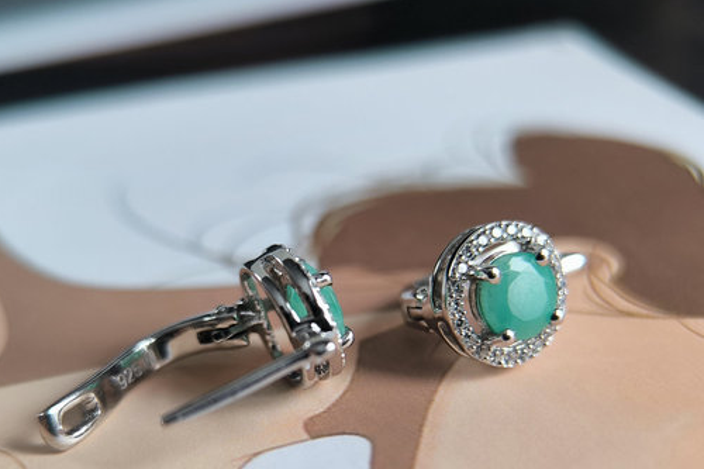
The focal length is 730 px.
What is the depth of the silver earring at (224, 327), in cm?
5.0
